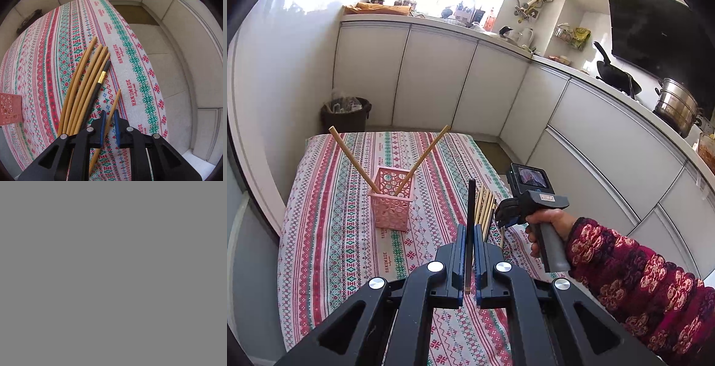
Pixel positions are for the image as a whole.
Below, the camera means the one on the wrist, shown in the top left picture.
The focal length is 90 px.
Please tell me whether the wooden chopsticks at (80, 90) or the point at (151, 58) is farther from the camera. point at (151, 58)
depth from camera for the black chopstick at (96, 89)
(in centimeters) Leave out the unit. 11.9
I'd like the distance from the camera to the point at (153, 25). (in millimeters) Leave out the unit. 512
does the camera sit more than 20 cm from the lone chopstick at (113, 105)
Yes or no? no
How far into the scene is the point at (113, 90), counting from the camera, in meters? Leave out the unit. 0.123
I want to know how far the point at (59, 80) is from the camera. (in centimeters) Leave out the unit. 12.5
